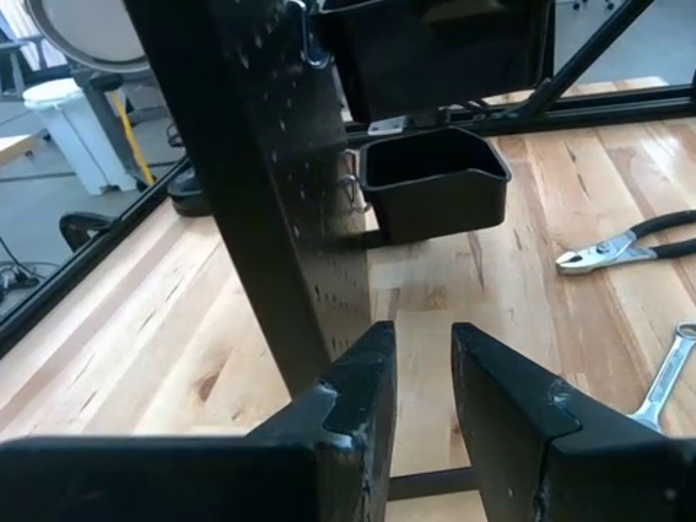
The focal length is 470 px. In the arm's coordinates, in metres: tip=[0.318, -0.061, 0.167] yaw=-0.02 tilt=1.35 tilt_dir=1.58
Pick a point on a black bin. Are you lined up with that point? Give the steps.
Black bin: at (435, 180)
Going straight down, the gripper lands: below the picture
Gap right in the picture: about 0.016 m
Gap up in the picture: about 0.227 m
Picture right, in the arm's axes = (cos(yaw), sin(yaw)) = (cos(-0.02), sin(-0.02)) = (1.000, -0.020)
Picture up, in the arm's axes = (-sin(yaw), cos(yaw)) = (0.020, 1.000)
Move = gap right * picture right + gap up * picture up = 0.016 * (1.000, -0.020) + 0.227 * (0.020, 1.000) = (0.021, 0.227) m
Goal = tip + move = (0.318, -0.061) + (0.021, 0.227) = (0.339, 0.166) m
Distance to move = sqrt(0.021^2 + 0.227^2) = 0.228 m
Lined up (within 0.02 m)? 0.228 >= 0.02, so no
